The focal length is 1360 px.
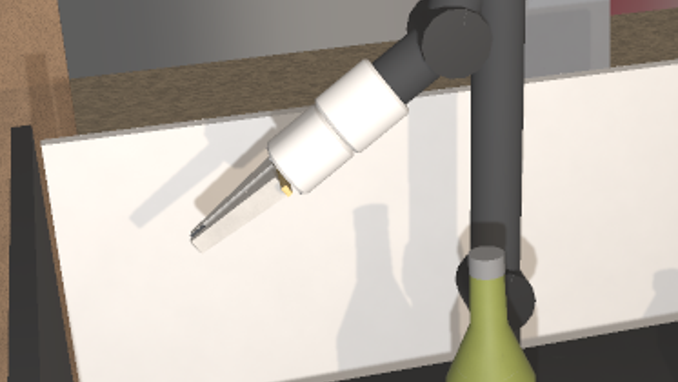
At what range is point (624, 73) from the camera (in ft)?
5.249

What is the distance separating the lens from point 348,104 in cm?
120.7

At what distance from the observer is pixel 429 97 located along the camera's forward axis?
1.557 m

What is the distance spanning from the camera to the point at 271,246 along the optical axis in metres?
1.577

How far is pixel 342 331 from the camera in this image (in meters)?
1.634

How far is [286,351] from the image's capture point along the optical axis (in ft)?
5.335

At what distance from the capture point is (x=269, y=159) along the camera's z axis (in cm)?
122.3
